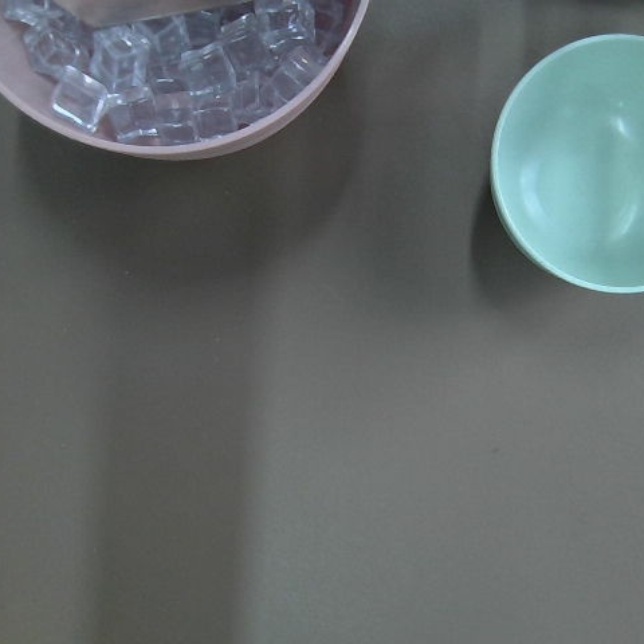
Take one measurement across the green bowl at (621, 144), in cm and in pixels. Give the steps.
Physical size ~ 13.3 cm
Edge pixels: (619, 35), (619, 291)
Size in the image = 291 - 35 = 256 px
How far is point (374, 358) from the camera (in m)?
0.371
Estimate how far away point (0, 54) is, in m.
0.293
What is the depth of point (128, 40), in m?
0.311
